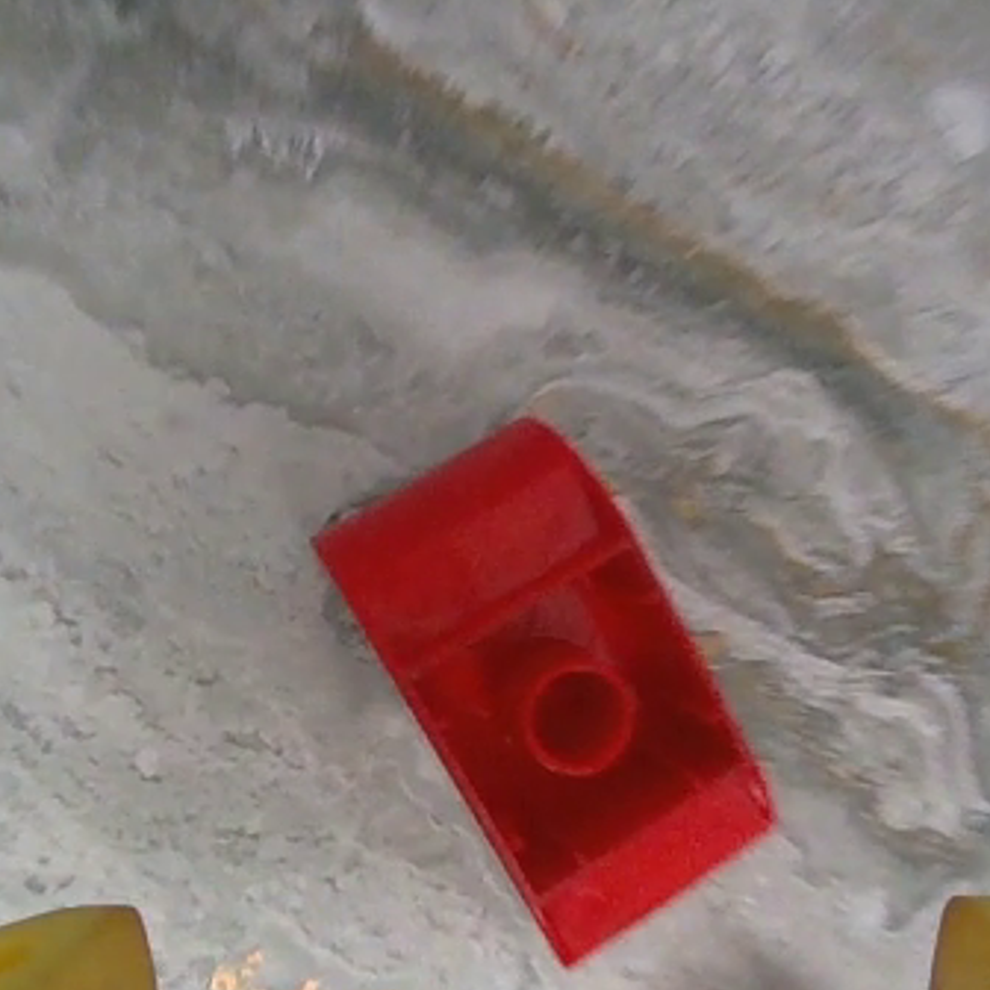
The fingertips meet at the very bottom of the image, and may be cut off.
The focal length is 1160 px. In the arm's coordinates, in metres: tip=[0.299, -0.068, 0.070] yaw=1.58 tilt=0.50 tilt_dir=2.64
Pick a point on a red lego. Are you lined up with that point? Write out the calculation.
Red lego: at (502, 590)
Going straight down, the gripper lands at: (418, 797)
Error right in the picture ≈ 0.006 m
Error up in the picture ≈ 0.028 m
Picture right, in the arm's axes = (cos(yaw), sin(yaw)) = (cos(1.58), sin(1.58)) = (-0.009, 1.000)
Picture up, in the arm's axes = (-sin(yaw), cos(yaw)) = (-1.000, -0.009)
Move = error right * picture right + error up * picture up = 0.006 * (-0.009, 1.000) + 0.028 * (-1.000, -0.009) = (-0.028, 0.006) m
Target = tip + move = (0.299, -0.068) + (-0.028, 0.006) = (0.271, -0.062) m
Length of the move = sqrt((-0.028)^2 + 0.006^2) = 0.029 m
Lined up (within 0.02 m)? 0.029 >= 0.02, so no
